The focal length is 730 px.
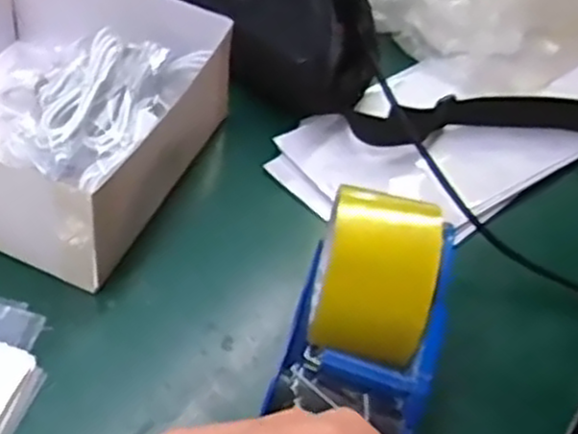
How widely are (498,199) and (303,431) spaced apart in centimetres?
38.7

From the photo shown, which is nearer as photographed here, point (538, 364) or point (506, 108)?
point (538, 364)

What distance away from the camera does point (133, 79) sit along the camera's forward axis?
51.2 centimetres

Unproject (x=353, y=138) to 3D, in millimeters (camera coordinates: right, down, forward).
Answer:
(48, -61, 573)

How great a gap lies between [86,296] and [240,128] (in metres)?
0.192

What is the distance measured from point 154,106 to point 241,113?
9.2 centimetres

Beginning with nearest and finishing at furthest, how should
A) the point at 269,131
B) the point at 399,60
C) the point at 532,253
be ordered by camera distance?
1. the point at 532,253
2. the point at 269,131
3. the point at 399,60

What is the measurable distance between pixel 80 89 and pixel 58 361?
188 mm

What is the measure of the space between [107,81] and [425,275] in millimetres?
250

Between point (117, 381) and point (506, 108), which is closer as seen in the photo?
point (117, 381)

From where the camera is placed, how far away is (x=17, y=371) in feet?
1.339

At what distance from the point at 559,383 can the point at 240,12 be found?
1.211 ft

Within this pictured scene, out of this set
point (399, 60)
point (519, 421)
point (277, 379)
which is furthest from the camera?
point (399, 60)

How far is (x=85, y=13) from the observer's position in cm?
56.2

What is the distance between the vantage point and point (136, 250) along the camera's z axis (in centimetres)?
49.3

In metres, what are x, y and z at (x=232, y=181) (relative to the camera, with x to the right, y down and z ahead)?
(-0.043, -0.026, 0.546)

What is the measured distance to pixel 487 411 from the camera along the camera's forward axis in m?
0.472

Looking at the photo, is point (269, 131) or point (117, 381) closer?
point (117, 381)

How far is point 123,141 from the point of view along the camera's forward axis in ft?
1.615

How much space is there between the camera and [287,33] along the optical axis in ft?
1.910

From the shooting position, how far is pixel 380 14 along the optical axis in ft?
2.231

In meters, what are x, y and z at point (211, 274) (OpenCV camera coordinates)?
(-0.053, 0.038, 0.490)

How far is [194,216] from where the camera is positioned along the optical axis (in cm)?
52.1
